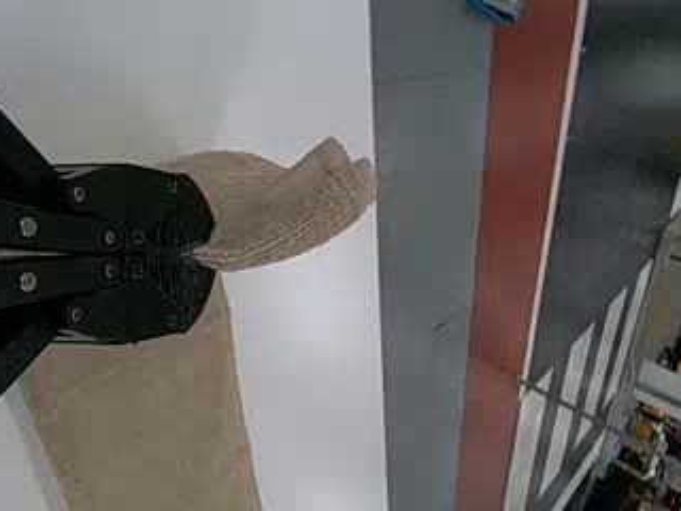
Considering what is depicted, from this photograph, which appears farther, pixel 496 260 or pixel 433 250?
pixel 496 260

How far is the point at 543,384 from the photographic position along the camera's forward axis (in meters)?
3.846

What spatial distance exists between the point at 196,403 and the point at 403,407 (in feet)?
7.020

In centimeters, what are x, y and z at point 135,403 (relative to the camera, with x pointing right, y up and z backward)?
(-17.7, -12.8, -41.1)

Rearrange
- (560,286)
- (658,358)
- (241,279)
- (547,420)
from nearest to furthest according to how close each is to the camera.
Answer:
(241,279)
(560,286)
(547,420)
(658,358)

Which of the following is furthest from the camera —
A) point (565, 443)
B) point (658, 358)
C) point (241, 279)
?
point (658, 358)

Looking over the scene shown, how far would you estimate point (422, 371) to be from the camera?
244.5 centimetres

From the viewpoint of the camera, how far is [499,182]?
2.374 meters

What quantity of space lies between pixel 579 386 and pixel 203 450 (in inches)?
204.02

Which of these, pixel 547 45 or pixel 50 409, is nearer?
pixel 50 409

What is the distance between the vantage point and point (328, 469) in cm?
67.2

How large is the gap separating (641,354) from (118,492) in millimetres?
7651

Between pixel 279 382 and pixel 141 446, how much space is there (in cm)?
16.3

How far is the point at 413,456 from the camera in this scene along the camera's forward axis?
2687mm

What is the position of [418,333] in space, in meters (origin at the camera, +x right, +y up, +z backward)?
(0.391, -0.389, -2.294)

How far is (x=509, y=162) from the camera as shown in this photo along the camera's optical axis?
2.392m

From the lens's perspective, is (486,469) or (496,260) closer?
(496,260)

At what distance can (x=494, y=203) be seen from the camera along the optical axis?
2418 millimetres

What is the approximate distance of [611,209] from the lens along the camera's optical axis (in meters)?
3.762

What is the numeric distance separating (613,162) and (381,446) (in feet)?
11.718

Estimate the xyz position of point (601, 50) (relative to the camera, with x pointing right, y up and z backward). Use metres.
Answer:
(1.617, 1.277, -2.728)

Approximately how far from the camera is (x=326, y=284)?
550 millimetres

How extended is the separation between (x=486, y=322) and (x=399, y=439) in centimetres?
87.0
